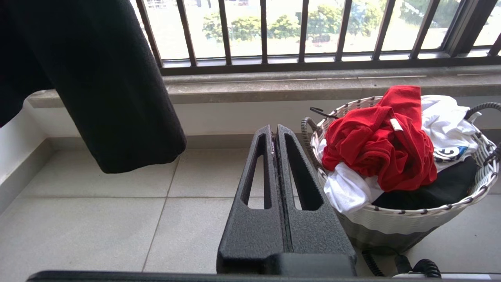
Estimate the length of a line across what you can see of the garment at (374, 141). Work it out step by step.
Real size ≈ 16.5 cm
Opposite edges: (367, 107), (385, 191)
Size in pixels = sqrt((385 - 367)^2 + (191 - 107)^2) = 86 px
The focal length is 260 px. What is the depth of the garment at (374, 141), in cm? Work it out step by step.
Depth = focal length * real size / size in pixels = 260 * 16.5 / 86 = 49.9 cm
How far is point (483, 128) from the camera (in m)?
0.93
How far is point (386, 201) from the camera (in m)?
0.51
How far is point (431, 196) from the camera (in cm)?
48.9
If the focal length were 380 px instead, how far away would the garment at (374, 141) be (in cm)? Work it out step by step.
Depth = focal length * real size / size in pixels = 380 * 16.5 / 86 = 72.9 cm
